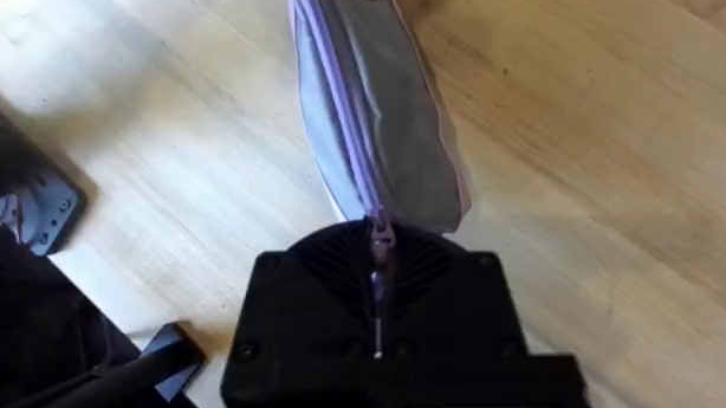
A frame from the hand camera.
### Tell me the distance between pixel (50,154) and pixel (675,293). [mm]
Roughly 519 mm.

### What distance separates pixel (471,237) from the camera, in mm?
309 mm from the camera.

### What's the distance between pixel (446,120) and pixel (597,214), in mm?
My estimate is 122 mm.

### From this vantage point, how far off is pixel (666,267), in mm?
Somewhere near 278 mm.

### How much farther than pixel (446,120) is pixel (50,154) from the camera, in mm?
91 mm, approximately.

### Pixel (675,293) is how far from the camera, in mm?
Close to 276 mm.

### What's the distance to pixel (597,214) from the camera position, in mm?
About 288 mm from the camera.

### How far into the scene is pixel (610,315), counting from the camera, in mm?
Around 286 mm.

